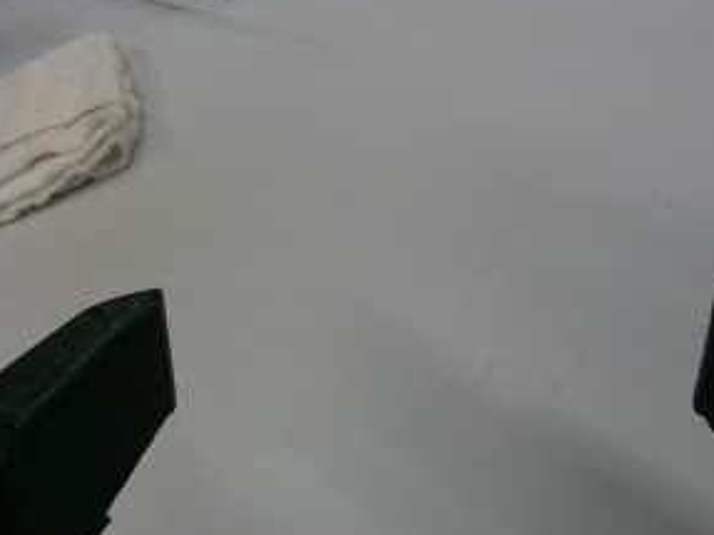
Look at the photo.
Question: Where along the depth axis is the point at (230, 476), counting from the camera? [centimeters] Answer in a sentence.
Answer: The z-distance from the camera to the point at (230, 476) is 14.9 centimeters.

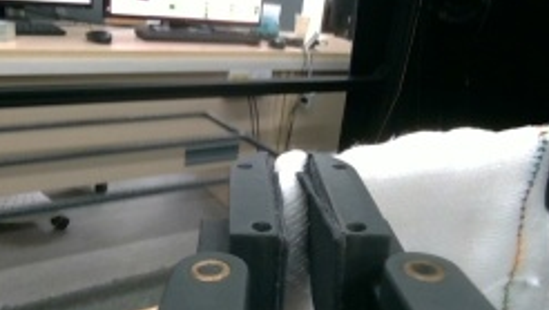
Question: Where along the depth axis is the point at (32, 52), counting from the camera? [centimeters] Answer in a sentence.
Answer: The z-distance from the camera to the point at (32, 52) is 121.6 centimeters.

